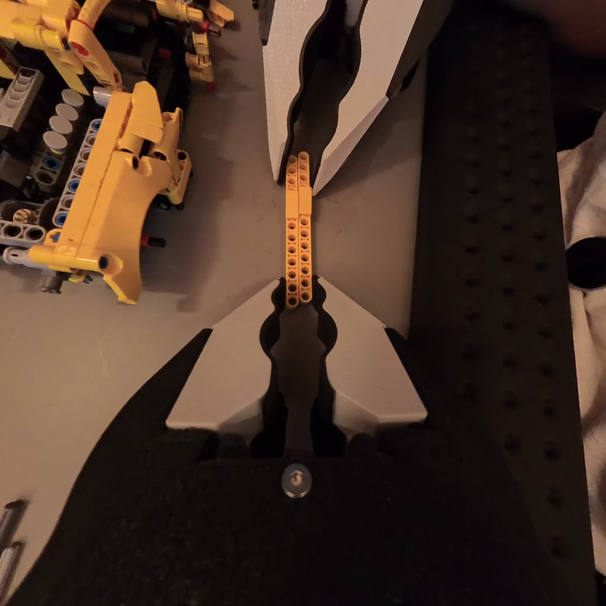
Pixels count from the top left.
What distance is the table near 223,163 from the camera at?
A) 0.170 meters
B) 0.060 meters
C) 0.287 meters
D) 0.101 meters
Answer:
A) 0.170 meters
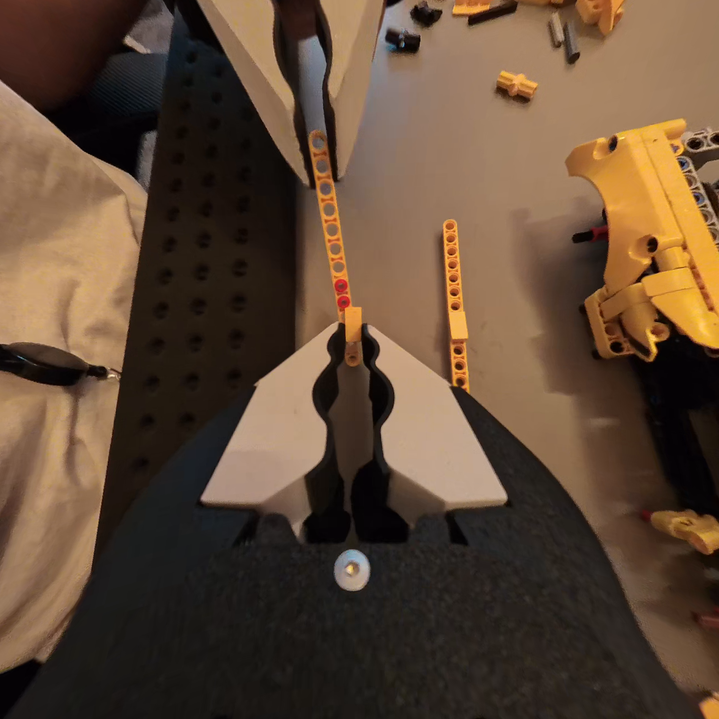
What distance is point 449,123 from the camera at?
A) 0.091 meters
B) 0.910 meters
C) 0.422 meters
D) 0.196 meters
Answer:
D) 0.196 meters
